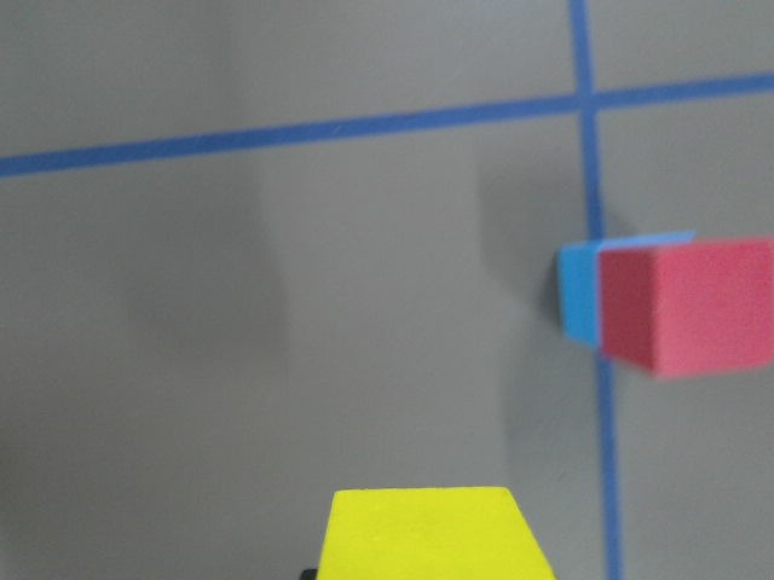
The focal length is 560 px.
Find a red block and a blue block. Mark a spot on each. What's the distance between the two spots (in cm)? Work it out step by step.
Red block: at (686, 307), depth ≈ 22.8 cm
Blue block: at (578, 259), depth ≈ 29.4 cm
Difference in the image plane ≈ 3.2 cm
Depth difference = 29.4 - 22.8 = 6.6 cm
Straight-line distance = √(difference in the image plane² + depth difference²) = √(3.2² + 6.6²) = 7.3 cm
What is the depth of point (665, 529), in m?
0.34
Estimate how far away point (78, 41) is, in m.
0.29
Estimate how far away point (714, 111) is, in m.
0.32
